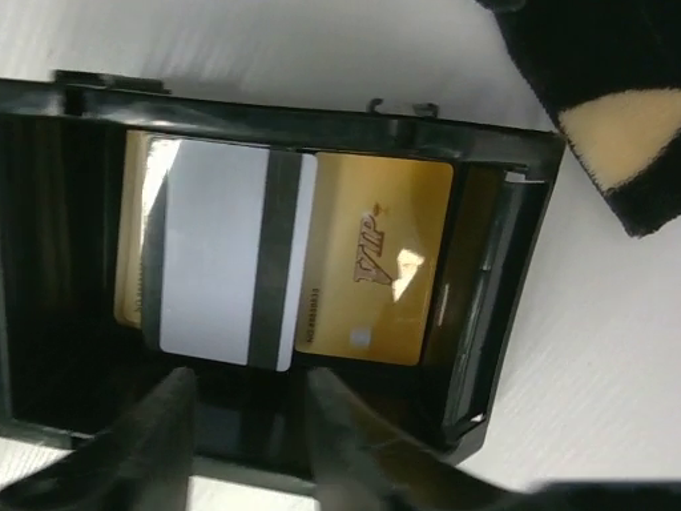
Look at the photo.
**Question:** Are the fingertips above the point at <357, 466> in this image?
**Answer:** Yes

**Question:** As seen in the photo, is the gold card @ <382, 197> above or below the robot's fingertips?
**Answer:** Above

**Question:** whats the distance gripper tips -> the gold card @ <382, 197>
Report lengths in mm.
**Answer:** Approximately 112 millimetres

